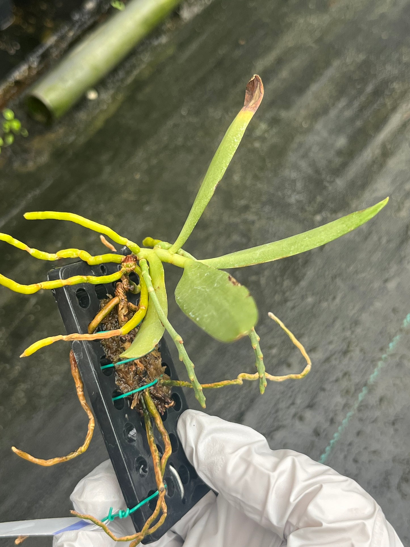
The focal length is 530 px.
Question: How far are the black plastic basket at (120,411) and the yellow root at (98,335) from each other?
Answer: 4.2 cm

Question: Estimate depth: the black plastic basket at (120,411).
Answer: 21.8 cm

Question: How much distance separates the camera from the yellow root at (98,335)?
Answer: 19.3 cm

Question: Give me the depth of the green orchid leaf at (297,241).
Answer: 19.1 cm

